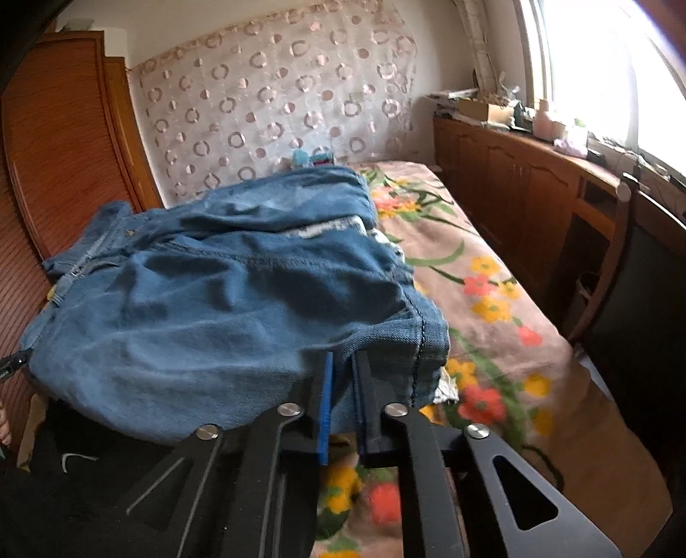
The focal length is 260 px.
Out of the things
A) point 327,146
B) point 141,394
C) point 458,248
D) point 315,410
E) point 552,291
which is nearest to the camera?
point 315,410

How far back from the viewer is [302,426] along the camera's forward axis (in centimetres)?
7.3

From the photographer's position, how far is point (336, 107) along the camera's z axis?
1607 mm

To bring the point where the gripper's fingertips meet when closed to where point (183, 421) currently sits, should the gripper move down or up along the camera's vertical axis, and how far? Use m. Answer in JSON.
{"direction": "down", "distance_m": 0.026}

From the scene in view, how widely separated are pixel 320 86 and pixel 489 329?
76.39 inches

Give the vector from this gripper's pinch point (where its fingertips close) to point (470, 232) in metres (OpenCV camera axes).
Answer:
(0.298, -0.174, 0.419)

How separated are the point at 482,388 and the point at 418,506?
305 millimetres

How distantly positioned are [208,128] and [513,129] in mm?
2104

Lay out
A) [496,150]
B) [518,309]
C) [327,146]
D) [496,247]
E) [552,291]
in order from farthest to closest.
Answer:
[327,146] > [496,247] > [496,150] > [552,291] > [518,309]

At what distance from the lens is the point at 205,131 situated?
62.88 inches

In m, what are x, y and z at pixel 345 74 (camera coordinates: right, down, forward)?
(0.040, -1.548, 1.421)

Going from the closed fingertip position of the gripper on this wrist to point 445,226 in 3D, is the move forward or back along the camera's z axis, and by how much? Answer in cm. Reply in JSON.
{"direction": "forward", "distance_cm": 45.6}

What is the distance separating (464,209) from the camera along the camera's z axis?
62.40 inches

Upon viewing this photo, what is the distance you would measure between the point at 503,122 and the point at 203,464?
1750 millimetres

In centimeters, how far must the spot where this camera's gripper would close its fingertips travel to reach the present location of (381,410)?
5.4

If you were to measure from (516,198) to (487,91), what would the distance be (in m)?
0.93

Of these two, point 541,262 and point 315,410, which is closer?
point 315,410

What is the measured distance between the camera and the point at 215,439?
0.06 metres

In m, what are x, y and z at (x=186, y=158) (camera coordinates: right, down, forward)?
(-1.259, -1.097, 1.718)

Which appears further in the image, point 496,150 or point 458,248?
point 496,150

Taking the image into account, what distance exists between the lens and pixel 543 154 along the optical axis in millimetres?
735

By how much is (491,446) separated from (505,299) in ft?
1.31

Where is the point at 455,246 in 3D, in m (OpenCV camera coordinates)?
(0.243, -0.096, 0.518)

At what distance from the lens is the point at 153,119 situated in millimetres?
1424

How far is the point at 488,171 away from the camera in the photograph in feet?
3.94

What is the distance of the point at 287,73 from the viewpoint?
139.5 cm

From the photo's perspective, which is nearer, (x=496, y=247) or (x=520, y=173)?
(x=520, y=173)
